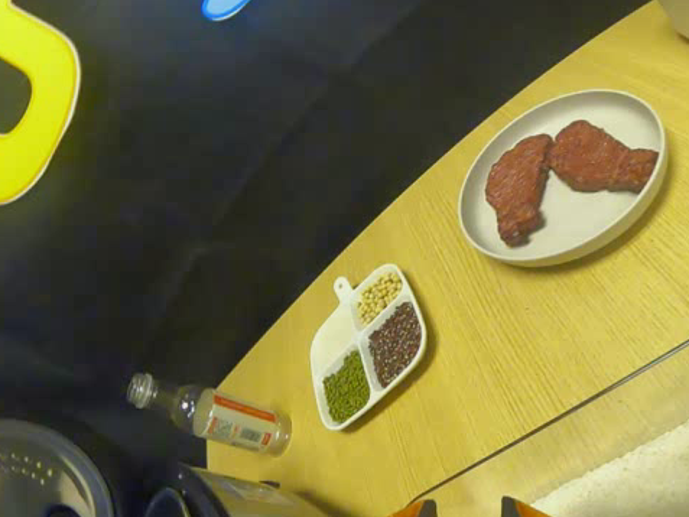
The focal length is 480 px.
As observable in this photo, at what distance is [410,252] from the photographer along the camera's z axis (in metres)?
0.482

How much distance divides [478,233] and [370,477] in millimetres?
262

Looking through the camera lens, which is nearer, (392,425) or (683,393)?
(683,393)

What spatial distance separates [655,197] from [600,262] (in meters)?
0.072

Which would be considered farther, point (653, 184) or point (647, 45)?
point (647, 45)

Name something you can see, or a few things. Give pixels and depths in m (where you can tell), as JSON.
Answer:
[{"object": "plate", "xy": [617, 211]}, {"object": "small bottle", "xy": [214, 415], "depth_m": 0.459}]

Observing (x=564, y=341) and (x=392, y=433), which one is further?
(x=392, y=433)

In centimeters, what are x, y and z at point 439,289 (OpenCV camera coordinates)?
(8.7, 3.2, 41.4)

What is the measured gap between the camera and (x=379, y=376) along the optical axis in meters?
0.394

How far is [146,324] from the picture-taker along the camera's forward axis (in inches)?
26.08

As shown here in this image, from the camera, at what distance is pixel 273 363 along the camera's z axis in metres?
0.616

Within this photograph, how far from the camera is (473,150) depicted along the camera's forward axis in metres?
0.503

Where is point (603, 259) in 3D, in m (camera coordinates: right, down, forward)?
(0.180, -0.003, 0.289)

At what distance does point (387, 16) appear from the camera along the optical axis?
498 mm

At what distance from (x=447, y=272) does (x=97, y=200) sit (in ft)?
1.547

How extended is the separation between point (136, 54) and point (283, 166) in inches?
10.68

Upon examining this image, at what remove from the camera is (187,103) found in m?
0.521

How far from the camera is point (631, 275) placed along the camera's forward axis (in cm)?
26.3
